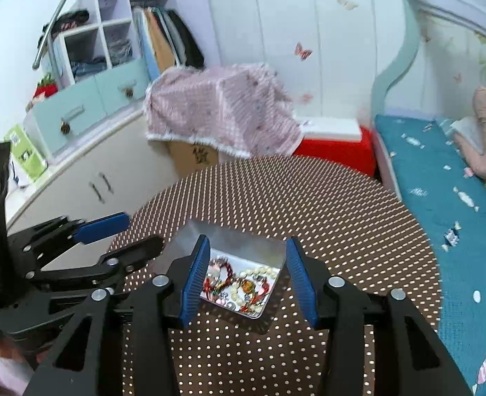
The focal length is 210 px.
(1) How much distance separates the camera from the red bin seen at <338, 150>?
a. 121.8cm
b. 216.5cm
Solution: a
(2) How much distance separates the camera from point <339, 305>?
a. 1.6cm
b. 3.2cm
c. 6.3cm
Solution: c
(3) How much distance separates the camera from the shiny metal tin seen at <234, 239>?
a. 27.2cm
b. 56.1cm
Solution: a
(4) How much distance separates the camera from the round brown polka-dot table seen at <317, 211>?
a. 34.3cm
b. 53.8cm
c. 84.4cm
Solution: a
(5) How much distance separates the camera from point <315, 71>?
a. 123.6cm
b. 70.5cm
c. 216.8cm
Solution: a
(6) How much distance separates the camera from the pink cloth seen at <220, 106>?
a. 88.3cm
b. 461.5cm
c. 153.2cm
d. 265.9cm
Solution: a
